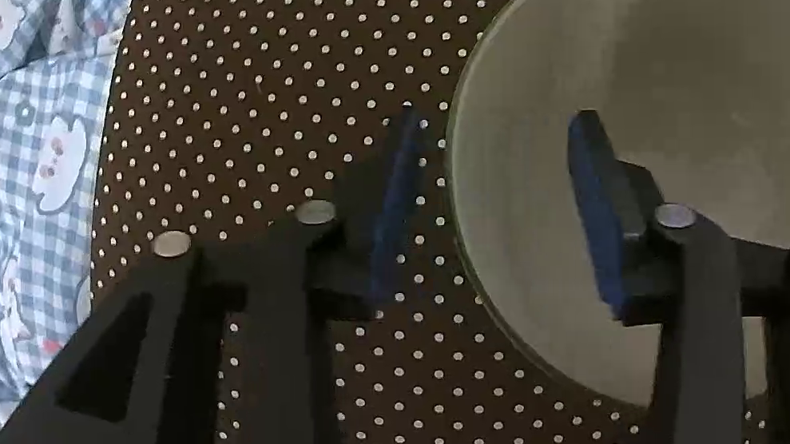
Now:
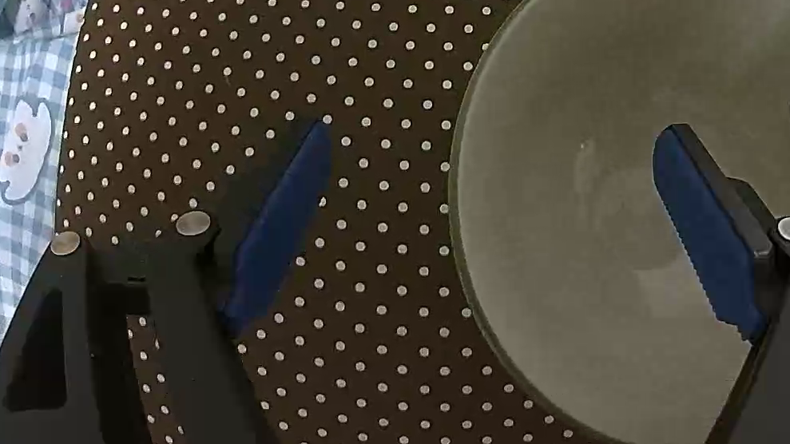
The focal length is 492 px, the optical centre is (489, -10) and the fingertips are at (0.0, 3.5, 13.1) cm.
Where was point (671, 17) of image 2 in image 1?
[653, 11]
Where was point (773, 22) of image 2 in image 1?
[754, 18]
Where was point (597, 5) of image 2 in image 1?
[581, 5]
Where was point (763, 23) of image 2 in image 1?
[744, 19]
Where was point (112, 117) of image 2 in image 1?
[150, 123]
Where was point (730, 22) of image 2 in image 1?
[710, 14]
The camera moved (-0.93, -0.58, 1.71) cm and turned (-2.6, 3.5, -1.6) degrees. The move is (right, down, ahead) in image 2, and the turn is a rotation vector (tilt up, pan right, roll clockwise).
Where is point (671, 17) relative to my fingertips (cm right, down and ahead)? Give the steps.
Match in image 1: (653, 11)
Lens distortion: small
Without the rotation = (653, 11) rotated by (2.6, -3.5, 1.6) degrees = (620, -7)
Disparity in x = 620 - 671 = -51 px
Pixels from centre = 620 - 489 = 131 px
Depth = (focal length * move right - pixels from centre * move ahead) / disparity = (492 * (-0.93) - 131 * 1.71) / (-51) = (-457.56 - 224.01) / (-51) = -681.57 / (-51) = 13.4 cm
Right of the camera ≈ 5.2 cm
Down from the camera ≈ 0.8 cm
Offset = (right, down, depth) - fingertips = (5.2, 0.8, 13.4) - (0.0, 3.5, 13.1) = (5.2, -2.7, 0.3) cm
Between the fingers? no
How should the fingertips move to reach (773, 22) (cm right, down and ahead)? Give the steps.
Match in image 1: (754, 18)
Lens distortion: too large to triangulate
Depth ≈ 12.3 cm
Right of the camera ≈ 8.1 cm
Down from the camera ≈ 0.9 cm
Offset = (right, down, depth) - fingertips = (8.1, 0.9, 12.3) - (0.0, 3.5, 13.1) = (8.1, -2.6, -0.8) cm
Between the fingers? no
